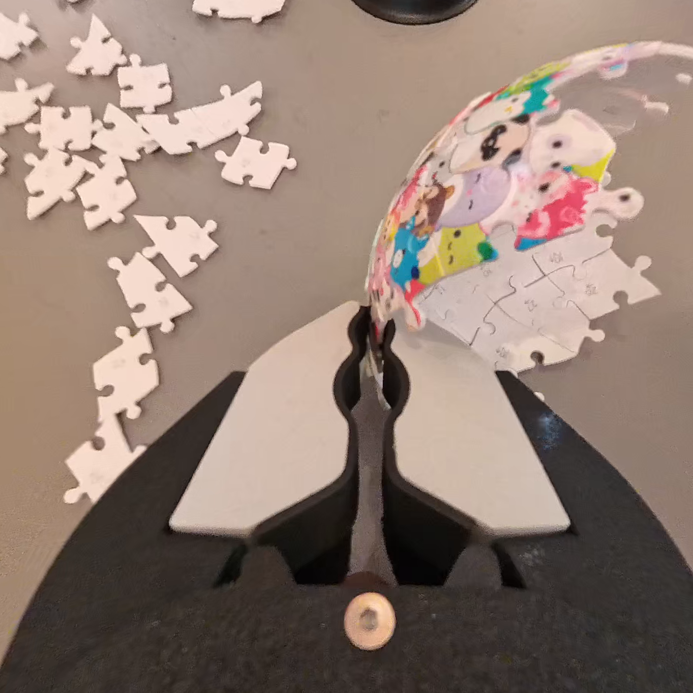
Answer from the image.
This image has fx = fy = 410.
pixel <172, 227> further from lens than pixel <290, 505>
(Y/N)
Y
Do you think the grey table at <416, 69> or pixel <39, 353> is closer to the camera? Answer in a sentence.
For the grey table at <416, 69> versus pixel <39, 353>, closer to the camera is pixel <39, 353>.
At what distance from the camera does pixel <151, 166> appear? Answer in a sentence.
The image puts pixel <151, 166> at a depth of 22.1 cm.
Find the distance between pixel <565, 400> and the camera. Answer in a sentence.
The z-distance from the camera to pixel <565, 400> is 17.3 cm.
what is distance of pixel <618, 244> to the camera
Answer in a sentence.
The image puts pixel <618, 244> at a depth of 19.0 cm.
How far does pixel <666, 544> lie from the point of view of this shot? Answer in a sentence.
Pixel <666, 544> is at a depth of 5.8 cm.
